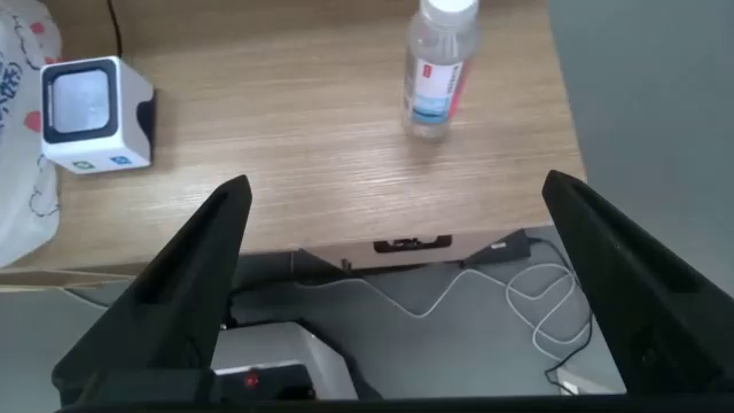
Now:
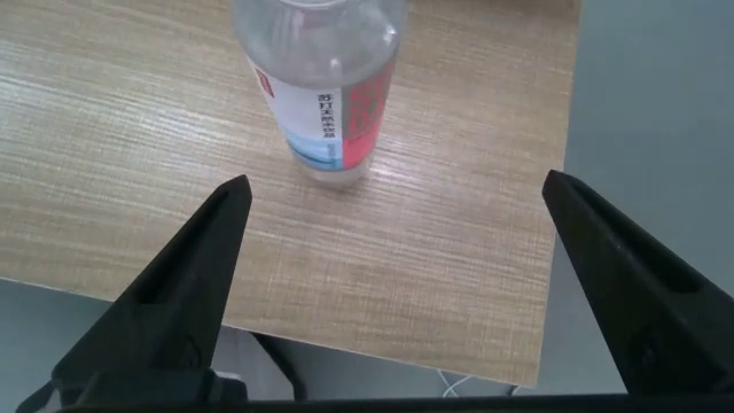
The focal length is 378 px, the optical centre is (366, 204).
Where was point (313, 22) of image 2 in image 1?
[458, 40]
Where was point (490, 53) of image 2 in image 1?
[497, 38]
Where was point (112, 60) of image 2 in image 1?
[280, 111]
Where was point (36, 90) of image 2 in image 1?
[245, 140]
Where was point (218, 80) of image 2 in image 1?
[345, 103]
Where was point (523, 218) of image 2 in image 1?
[551, 125]
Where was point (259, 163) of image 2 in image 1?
[386, 141]
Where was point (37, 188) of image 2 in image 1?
[267, 193]
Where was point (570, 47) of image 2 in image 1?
[544, 19]
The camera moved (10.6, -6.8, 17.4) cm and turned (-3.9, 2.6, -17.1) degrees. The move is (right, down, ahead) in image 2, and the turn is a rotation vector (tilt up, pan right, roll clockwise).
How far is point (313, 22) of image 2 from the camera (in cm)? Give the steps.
In image 1: (458, 40)
Lens distortion: small
Corrected for the turn = (458, 40) rotated by (3.9, -2.6, 17.1) degrees = (491, 44)
Disparity in x = 491 - 313 = 178 px
Pixels from centre = 491 - 366 = 125 px
Depth = (focal length × move right - pixels from centre × move ahead) / disparity = (378 × 10.6 - 125 × 17.4) / 178 = (4006.8 - 2175) / 178 = 1831.8 / 178 = 10.3 cm
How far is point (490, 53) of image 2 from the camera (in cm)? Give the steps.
In image 1: (497, 38)
Lens distortion: small
Corrected for the turn = (497, 38) rotated by (3.9, -2.6, 17.1) degrees = (529, 55)
Disparity in x = 529 - 490 = 39 px
Pixels from centre = 529 - 366 = 163 px
Depth = (focal length × move right - pixels from centre × move ahead) / disparity = (378 × 10.6 - 163 × 17.4) / 39 = (4006.8 - 2836.2) / 39 = 1170.6 / 39 = 30.0 cm
